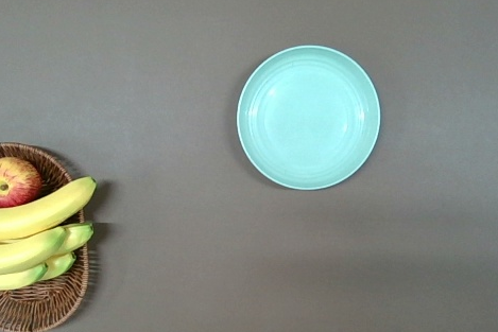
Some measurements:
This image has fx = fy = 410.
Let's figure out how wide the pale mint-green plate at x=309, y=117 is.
0.200 m or so.
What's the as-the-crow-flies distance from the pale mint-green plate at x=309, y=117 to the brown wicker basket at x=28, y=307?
I'd say 0.504 m.
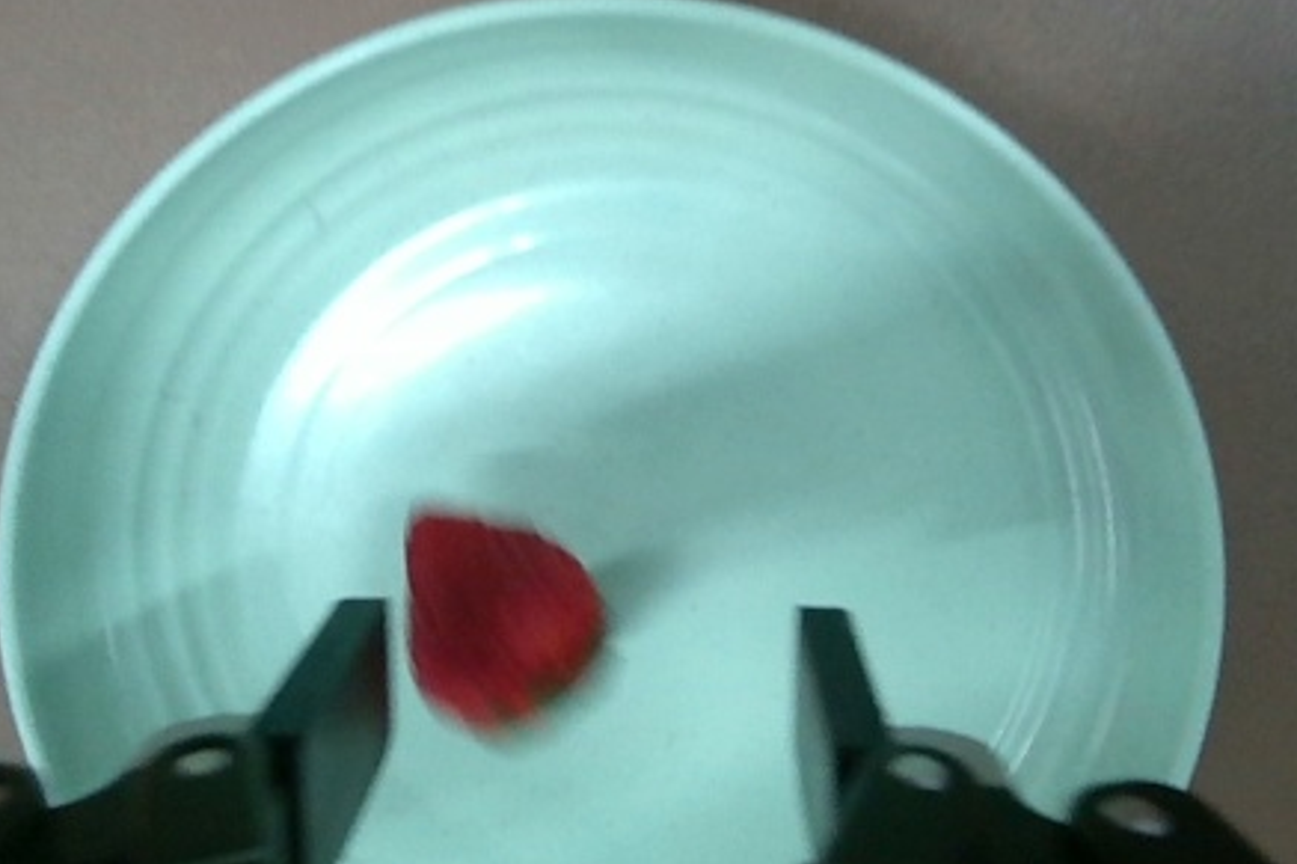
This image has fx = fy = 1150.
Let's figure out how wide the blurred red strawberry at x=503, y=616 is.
0.031 m or so.
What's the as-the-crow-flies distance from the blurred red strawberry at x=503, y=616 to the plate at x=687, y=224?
I'd say 0.071 m.
